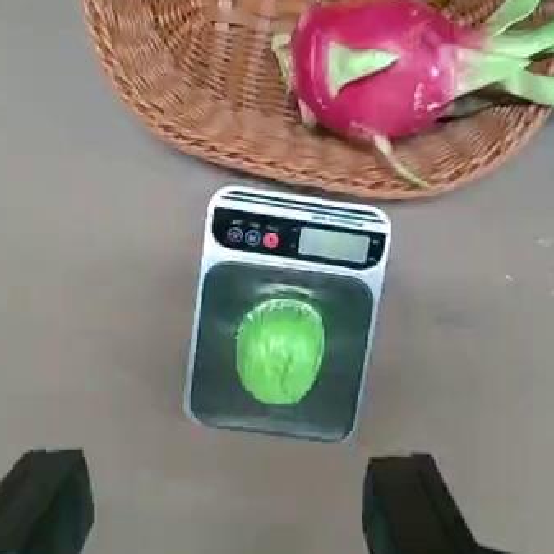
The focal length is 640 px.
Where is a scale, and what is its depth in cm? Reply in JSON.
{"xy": [290, 288], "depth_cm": 51.6}
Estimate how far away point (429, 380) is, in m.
0.549
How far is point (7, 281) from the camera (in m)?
0.542
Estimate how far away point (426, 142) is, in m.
0.488
